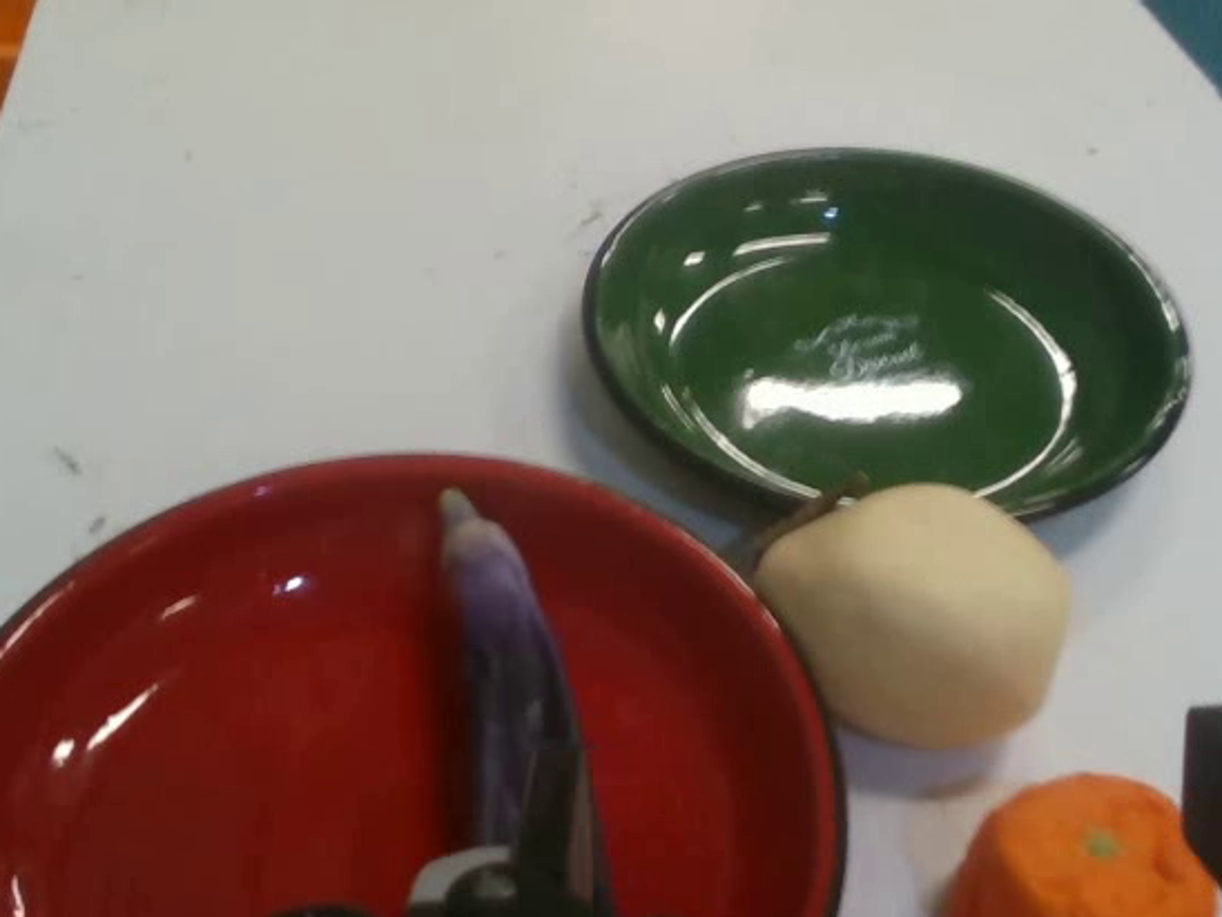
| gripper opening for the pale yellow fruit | 8 centimetres |
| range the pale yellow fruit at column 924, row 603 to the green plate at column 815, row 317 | 21 centimetres |
